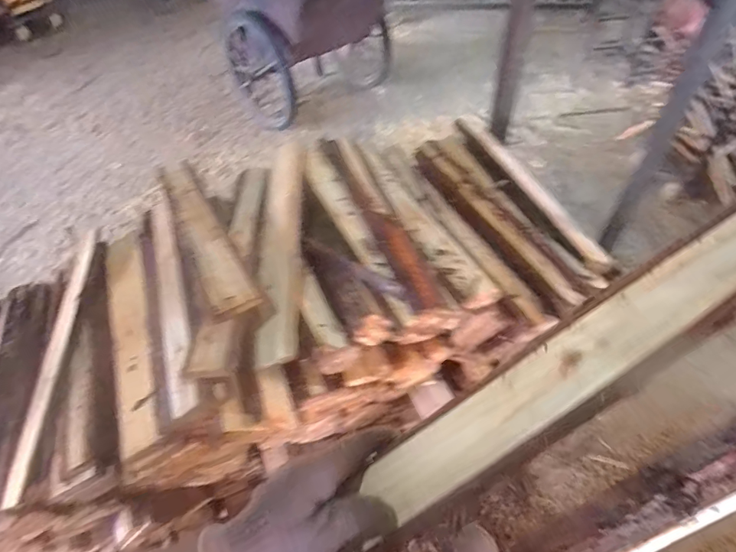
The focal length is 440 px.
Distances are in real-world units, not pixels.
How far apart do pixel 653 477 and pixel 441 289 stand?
41.3cm

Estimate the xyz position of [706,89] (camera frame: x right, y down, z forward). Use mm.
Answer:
(1541, -852, 2010)

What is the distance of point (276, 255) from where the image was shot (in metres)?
0.710

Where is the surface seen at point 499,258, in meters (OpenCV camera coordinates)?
(0.245, -0.032, 0.821)

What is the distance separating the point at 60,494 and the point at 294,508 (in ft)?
1.560

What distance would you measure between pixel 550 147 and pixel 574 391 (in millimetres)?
2636

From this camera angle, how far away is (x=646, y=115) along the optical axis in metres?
2.358

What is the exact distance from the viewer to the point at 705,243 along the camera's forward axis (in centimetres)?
31.4

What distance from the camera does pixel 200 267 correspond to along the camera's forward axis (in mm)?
693

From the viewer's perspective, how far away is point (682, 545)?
4.064 ft

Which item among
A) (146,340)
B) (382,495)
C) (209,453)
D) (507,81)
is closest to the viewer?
(382,495)

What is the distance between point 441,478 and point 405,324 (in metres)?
0.278

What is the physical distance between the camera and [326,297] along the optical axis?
0.649m

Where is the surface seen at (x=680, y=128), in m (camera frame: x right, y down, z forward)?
(1.472, -0.697, 2.080)

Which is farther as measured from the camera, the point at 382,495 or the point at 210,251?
the point at 210,251

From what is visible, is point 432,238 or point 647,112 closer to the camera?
point 432,238

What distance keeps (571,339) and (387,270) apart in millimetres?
353

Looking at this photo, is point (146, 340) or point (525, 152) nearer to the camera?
point (146, 340)

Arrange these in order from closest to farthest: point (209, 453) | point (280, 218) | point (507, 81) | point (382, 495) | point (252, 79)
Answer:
point (382, 495), point (209, 453), point (280, 218), point (507, 81), point (252, 79)

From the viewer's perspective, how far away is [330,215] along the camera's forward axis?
75.5cm

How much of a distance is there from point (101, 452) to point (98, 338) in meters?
0.203

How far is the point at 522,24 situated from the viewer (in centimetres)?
86.3

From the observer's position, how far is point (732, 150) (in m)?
1.886
